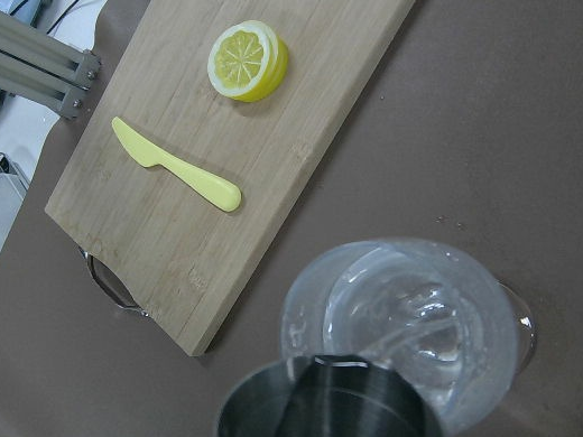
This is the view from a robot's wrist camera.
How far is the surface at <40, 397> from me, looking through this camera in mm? 512 millimeters.
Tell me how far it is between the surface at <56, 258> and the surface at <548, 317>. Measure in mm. 451 millimeters.
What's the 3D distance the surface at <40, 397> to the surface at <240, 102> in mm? 355 millimeters.
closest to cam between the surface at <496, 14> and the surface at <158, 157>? The surface at <496, 14>.
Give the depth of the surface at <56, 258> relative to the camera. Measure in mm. 530 millimeters.
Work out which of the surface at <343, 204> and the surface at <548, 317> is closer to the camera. The surface at <548, 317>.
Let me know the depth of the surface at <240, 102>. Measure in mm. 426 millimeters.
